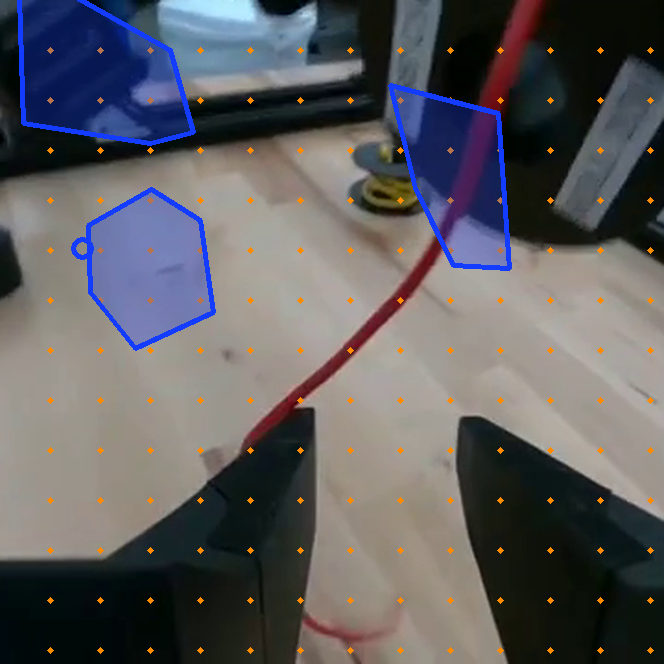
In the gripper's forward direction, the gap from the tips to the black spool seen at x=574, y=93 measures 34 mm.
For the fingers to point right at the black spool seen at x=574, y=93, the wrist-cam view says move up.
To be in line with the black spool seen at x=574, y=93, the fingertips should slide 38 mm right.
